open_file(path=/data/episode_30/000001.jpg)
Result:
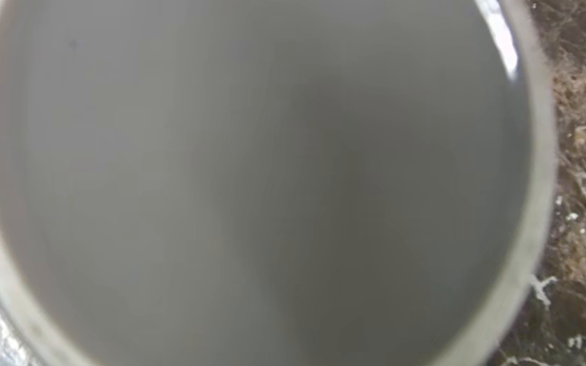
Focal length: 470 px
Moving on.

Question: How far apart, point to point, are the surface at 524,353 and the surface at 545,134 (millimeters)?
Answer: 154

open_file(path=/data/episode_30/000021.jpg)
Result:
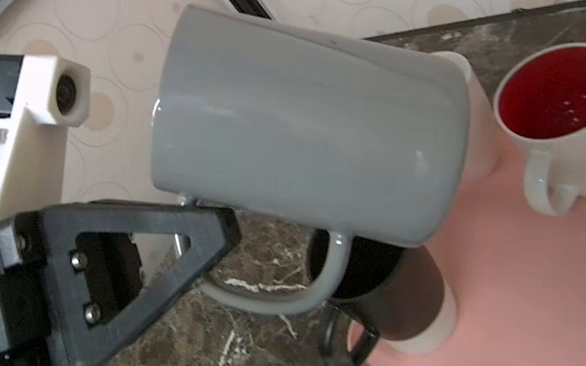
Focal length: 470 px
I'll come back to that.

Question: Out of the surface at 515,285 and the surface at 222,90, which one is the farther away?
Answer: surface at 515,285

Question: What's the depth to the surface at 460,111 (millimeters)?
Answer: 168

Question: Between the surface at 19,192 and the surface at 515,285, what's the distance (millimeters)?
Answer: 368

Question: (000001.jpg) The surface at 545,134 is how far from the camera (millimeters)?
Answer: 65

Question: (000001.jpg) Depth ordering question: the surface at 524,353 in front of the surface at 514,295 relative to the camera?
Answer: No.

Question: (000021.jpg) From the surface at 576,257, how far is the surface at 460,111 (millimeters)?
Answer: 285

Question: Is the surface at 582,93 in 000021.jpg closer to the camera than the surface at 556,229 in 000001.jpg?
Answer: No.

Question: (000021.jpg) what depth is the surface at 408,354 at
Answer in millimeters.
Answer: 431

